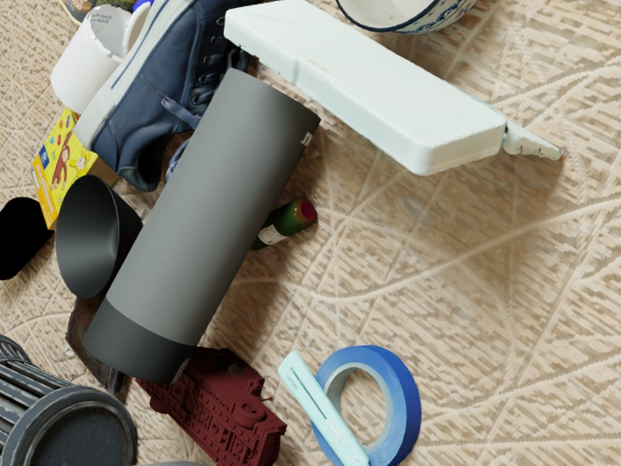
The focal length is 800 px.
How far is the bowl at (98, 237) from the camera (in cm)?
82.0
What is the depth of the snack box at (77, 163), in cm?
88.3
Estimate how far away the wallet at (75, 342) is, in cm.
84.5
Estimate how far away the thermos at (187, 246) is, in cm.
62.9
